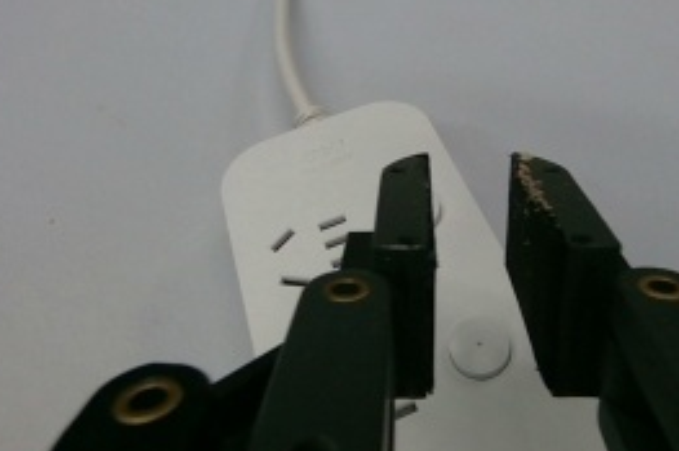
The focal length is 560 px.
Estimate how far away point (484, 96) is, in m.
0.226
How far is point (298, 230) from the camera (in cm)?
15.5
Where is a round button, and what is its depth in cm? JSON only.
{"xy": [481, 349], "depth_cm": 12.9}
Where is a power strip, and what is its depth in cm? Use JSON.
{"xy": [489, 434], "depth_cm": 11.8}
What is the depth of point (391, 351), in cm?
6.5
